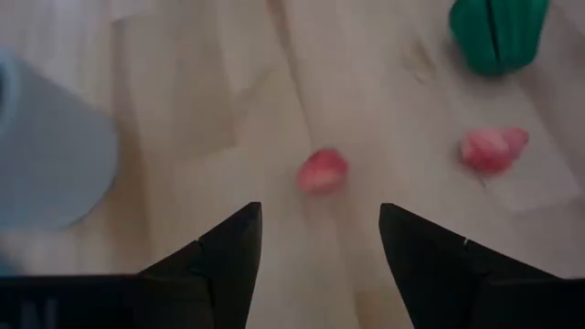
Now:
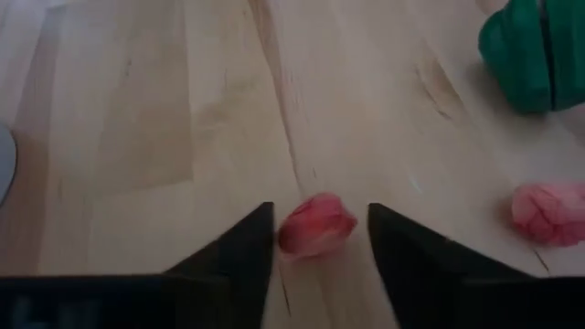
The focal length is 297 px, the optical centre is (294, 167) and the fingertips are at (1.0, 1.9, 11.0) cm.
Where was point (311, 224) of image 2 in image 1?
[317, 169]
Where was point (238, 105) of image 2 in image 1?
[263, 88]
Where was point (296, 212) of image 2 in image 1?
[307, 162]
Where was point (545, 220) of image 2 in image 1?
[481, 156]
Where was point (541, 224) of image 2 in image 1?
[479, 158]
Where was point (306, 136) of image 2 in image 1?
[315, 107]
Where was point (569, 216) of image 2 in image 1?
[496, 151]
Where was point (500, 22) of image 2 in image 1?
[464, 4]
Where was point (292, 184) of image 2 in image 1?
[306, 142]
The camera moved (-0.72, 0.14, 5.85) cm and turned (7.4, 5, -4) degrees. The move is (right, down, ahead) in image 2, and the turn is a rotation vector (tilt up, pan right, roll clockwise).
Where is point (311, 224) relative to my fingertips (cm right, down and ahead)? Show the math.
In image 1: (317, 169)
Lens distortion: small
With the camera's turn undone = (317, 169) rotated by (-7.4, -5, 4) degrees = (290, 208)
Parallax in x = 290 - 311 = -21 px
Pixels from centre = 290 - 294 = -4 px
Depth = (focal length * move right - pixels from centre * move ahead) / parallax = (297 * (-0.72) - (-4) * 5.85) / (-21) = (-213.84 - (-23.4)) / (-21) = -190.44 / (-21) = 9.1 cm
Right of the camera = (x - centre x) * depth / focal length = (311 - 294) * 9.1 / 297 = 0.5 cm
Down from the camera = (y - centre y) * depth / focal length = (224 - 167) * 9.1 / 297 = 1.7 cm
From the fingertips = (right, down, depth) - fingertips = (0.5, 1.7, 9.1) - (1.0, 1.9, 11.0) = (-0.5, -0.2, -1.9) cm
Between the fingers? yes
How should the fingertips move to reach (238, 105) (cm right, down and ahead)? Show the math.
In image 1: (263, 88)
Lens distortion: small
With the camera's turn undone = (263, 88) rotated by (-7.4, -5, 4) degrees = (242, 124)
Parallax in y = 124 - 105 = 19 px
Pixels from centre = 124 - 167 = -43 px
Depth = (focal length * move down - pixels from centre * move ahead) / parallax = (297 * 0.14 - (-43) * 5.85) / 19 = (41.58 - (-251.55)) / 19 = 293.13 / 19 = 15.4 cm
Right of the camera = (x - centre x) * depth / focal length = (238 - 294) * 15.4 / 297 = -2.9 cm
Down from the camera = (y - centre y) * depth / focal length = (105 - 167) * 15.4 / 297 = -3.2 cm
From the fingertips = (right, down, depth) - fingertips = (-2.9, -3.2, 15.4) - (1.0, 1.9, 11.0) = (-3.9, -5.1, 4.4) cm
Between the fingers? no
